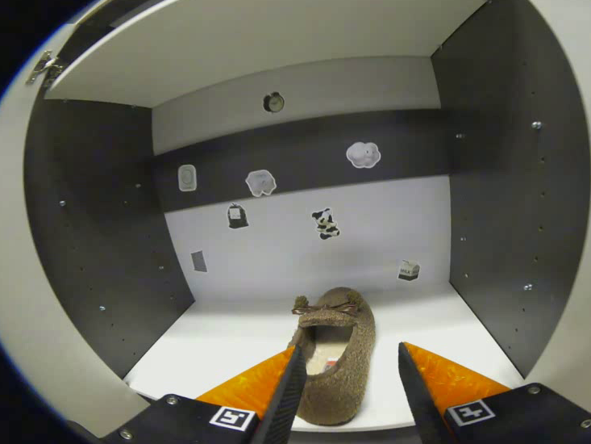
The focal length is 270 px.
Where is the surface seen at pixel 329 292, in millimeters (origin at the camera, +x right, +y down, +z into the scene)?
(48, 121, 373)

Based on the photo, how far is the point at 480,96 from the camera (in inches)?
8.20

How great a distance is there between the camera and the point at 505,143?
0.188 metres

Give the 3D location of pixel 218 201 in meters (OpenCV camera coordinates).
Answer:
(-0.143, -0.042, 0.456)

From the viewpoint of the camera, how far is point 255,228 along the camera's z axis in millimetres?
457

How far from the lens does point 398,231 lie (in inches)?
16.19

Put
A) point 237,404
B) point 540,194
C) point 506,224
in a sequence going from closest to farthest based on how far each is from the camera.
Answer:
1. point 237,404
2. point 540,194
3. point 506,224

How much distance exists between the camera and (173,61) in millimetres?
263

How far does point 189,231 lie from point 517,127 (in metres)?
0.541

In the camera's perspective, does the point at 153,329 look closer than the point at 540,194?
No

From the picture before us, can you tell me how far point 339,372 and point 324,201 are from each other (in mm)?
300

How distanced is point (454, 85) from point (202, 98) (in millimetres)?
420

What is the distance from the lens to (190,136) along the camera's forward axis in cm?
43.1

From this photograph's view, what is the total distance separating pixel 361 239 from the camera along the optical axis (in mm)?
427

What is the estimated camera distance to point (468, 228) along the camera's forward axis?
31.4cm

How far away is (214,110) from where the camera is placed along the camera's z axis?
1.348 ft

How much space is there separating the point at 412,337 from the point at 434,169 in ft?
0.987

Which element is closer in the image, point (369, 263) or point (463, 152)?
point (463, 152)

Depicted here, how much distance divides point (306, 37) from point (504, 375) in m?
0.547

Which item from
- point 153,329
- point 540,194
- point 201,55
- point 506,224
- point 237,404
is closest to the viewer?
point 237,404

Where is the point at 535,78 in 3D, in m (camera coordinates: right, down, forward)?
(0.187, -0.141, 0.108)

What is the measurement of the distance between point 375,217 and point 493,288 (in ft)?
0.749

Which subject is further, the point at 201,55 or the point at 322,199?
the point at 322,199
